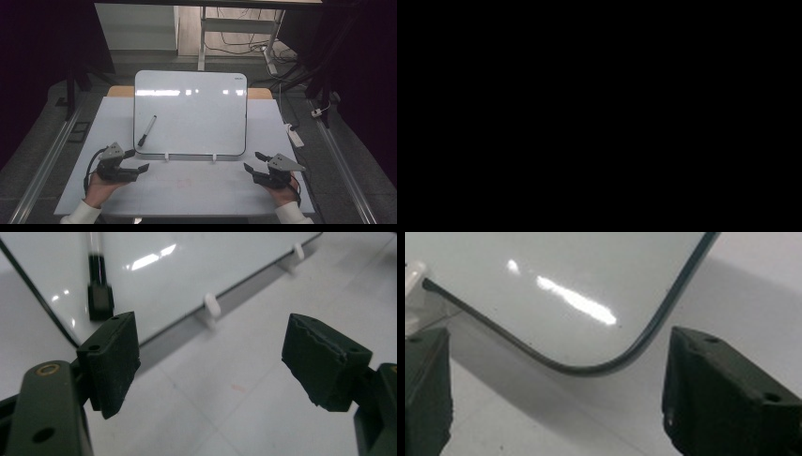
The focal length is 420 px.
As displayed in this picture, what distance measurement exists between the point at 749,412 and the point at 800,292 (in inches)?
10.23

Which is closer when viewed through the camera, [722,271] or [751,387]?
[751,387]

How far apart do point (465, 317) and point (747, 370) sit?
0.174 m

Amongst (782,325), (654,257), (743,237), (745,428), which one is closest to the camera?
(745,428)

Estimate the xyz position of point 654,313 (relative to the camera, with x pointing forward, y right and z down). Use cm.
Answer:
(16.7, 1.9, -1.2)

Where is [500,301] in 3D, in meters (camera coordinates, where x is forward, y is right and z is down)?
(0.182, -0.046, -0.019)

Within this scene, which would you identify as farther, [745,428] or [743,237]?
[743,237]

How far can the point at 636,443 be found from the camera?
18.9cm

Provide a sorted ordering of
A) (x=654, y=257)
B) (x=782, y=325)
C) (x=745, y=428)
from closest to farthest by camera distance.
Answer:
1. (x=745, y=428)
2. (x=654, y=257)
3. (x=782, y=325)

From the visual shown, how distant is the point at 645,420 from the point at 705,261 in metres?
0.163

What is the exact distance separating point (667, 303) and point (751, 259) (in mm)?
192

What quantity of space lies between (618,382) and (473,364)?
0.073 meters

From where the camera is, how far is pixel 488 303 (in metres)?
0.183

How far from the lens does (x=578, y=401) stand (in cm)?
19.9

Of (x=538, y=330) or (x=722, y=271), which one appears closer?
(x=538, y=330)

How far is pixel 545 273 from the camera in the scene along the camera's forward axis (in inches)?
7.11

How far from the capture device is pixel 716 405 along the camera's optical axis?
8.7cm

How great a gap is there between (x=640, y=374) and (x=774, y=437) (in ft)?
0.472

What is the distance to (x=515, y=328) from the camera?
17.8 cm

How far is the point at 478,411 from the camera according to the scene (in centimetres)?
18.2

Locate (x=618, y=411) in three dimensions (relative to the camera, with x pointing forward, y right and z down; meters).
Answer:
(0.199, 0.006, 0.031)

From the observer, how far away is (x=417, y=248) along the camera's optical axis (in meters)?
0.199

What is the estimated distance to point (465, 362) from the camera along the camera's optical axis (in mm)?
200
